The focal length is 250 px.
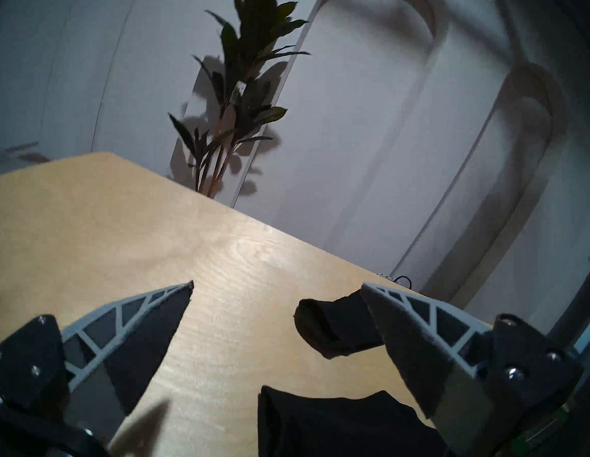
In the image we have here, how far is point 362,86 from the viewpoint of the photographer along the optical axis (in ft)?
5.127

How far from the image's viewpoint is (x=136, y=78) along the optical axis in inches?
60.69

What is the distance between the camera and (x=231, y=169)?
1622 mm

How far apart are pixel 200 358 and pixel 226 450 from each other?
7.9 cm

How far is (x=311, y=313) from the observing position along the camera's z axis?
28.8 cm

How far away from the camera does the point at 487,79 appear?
1333 mm

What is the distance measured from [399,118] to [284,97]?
78.8 centimetres

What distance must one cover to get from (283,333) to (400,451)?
163mm

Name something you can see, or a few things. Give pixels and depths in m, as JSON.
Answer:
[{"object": "folded sock", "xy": [334, 323], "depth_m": 0.281}, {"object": "cuff", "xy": [330, 428], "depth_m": 0.187}]

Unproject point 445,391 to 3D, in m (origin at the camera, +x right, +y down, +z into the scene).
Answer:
(0.044, 0.047, 0.064)

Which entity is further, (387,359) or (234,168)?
(234,168)

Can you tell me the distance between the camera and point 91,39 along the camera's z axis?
1263 millimetres

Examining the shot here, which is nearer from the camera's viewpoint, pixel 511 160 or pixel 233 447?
pixel 233 447

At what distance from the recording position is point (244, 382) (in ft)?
0.673

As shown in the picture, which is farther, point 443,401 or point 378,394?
point 378,394

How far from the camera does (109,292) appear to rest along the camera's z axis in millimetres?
213

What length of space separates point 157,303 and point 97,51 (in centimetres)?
218.2

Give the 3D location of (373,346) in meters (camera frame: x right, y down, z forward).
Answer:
(0.104, 0.156, 0.320)
